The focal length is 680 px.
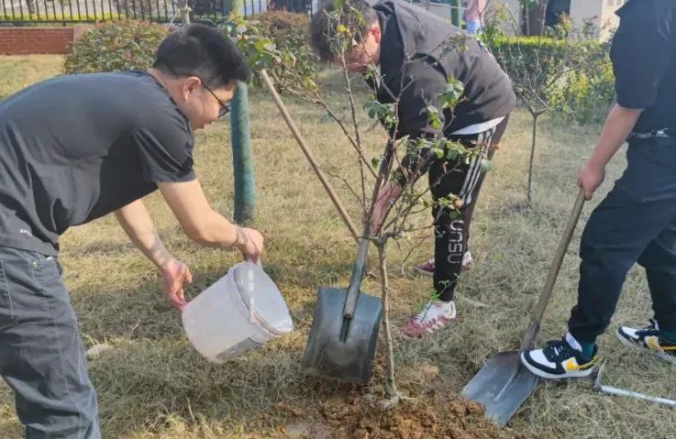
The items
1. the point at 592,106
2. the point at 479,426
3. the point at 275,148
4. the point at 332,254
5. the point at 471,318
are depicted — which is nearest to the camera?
the point at 479,426

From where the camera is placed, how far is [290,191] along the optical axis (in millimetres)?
5138

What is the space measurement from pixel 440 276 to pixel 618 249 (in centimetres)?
83

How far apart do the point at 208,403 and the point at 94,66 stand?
6.71 m

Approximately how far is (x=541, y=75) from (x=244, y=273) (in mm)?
6423

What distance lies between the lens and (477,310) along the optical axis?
334cm

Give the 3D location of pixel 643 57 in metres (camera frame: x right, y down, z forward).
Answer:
(1.01, -0.54, 2.25)

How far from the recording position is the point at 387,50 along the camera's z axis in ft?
8.55

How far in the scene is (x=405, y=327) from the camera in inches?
123

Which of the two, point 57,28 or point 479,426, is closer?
point 479,426

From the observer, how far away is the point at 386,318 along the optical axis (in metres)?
2.45

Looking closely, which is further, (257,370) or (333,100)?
(333,100)

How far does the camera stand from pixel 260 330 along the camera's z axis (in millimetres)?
2205

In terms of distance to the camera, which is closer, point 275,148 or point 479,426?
point 479,426

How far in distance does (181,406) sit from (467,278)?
1.71 m

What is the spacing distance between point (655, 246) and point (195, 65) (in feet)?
6.45

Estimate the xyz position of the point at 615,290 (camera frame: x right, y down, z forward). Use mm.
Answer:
(1043, 269, 2555)

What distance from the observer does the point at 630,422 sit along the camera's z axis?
8.28 feet

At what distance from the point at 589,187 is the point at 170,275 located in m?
1.60

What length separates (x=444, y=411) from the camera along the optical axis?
2556 millimetres

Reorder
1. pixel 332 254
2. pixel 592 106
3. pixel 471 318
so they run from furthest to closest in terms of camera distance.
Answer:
pixel 592 106
pixel 332 254
pixel 471 318

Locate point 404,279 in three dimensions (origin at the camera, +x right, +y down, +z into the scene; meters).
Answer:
(0.36, 0.32, 3.68)

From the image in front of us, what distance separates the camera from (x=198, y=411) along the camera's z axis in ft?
8.59
